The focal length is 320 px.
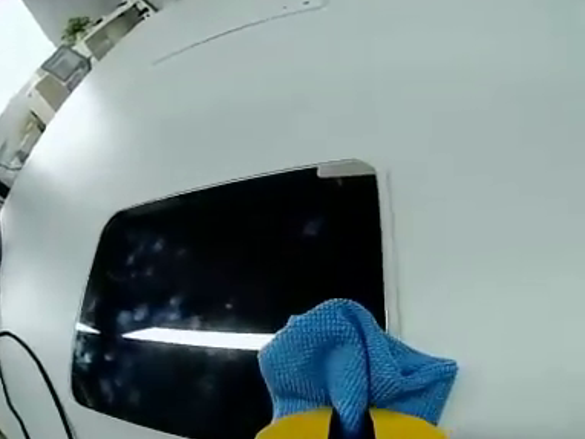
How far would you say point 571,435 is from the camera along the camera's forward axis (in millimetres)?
76

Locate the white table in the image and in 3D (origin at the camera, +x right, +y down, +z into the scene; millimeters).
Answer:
(545, 170), at (149, -36, 148)

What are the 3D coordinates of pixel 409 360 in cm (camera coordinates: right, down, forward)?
(4.1, 5.0, 10.1)

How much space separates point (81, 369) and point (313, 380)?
18.7 cm

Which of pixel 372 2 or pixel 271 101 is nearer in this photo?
pixel 271 101

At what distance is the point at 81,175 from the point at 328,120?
0.31 m

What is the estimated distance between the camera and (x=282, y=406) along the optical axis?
0.10m

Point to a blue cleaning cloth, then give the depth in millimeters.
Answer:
(346, 361), 102 millimeters

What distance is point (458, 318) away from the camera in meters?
0.12

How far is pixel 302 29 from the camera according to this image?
339 mm

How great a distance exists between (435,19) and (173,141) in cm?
30.2

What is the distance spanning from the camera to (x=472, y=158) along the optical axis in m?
0.17

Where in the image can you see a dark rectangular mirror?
(232, 300)

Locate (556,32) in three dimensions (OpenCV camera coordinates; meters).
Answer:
(0.289, -0.238, 0.231)

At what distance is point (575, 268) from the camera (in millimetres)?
115

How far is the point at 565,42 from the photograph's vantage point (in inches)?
8.60

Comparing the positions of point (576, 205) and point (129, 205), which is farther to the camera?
point (129, 205)

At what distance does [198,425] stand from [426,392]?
0.11m

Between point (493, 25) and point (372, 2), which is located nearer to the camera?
point (493, 25)

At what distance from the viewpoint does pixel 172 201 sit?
227 millimetres
